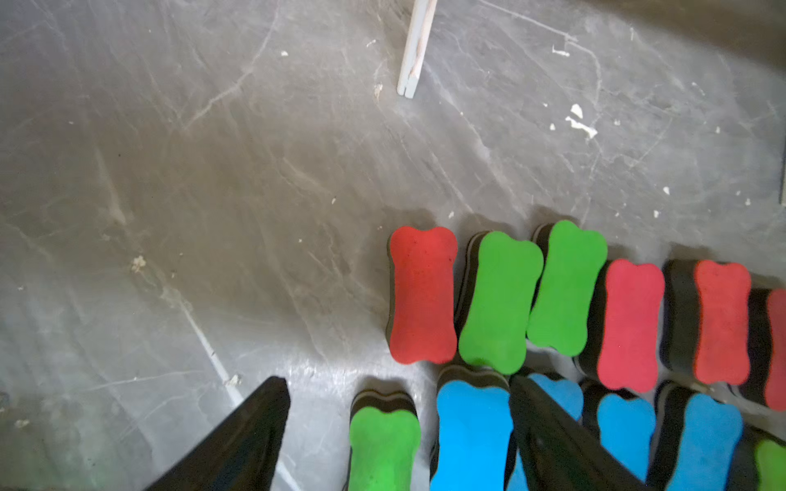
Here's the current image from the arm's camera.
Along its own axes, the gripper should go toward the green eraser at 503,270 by 0.06 m right and 0.00 m up.
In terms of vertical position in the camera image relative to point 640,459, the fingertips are further up.
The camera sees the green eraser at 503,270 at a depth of 0.16 m.
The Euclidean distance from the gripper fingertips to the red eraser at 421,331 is 0.06 m.
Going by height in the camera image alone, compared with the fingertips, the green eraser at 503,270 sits higher.
